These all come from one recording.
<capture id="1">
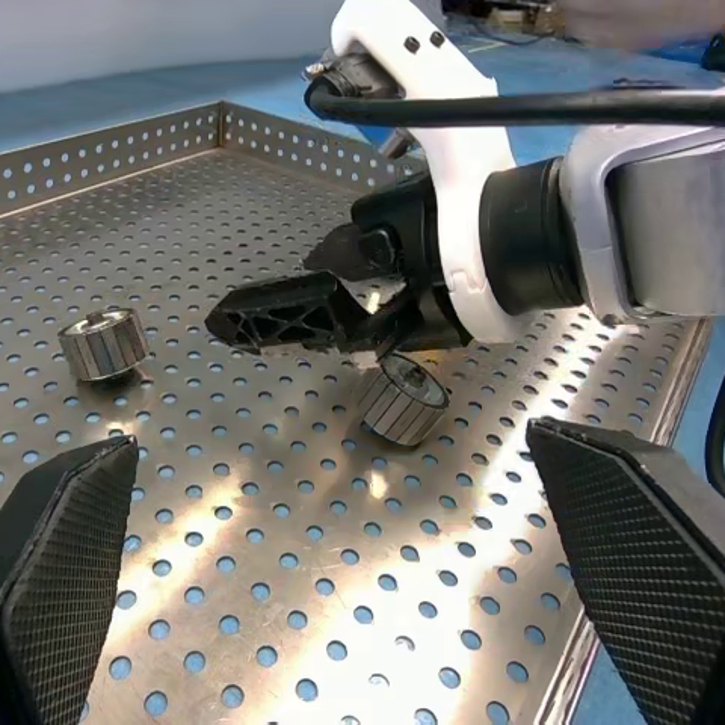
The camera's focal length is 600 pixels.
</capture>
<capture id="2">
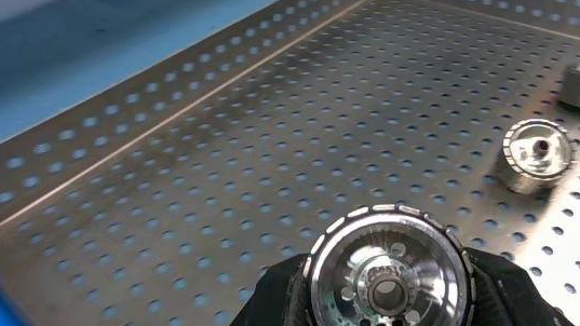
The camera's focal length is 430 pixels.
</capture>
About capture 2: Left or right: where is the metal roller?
Right
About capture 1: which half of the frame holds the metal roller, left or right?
Left
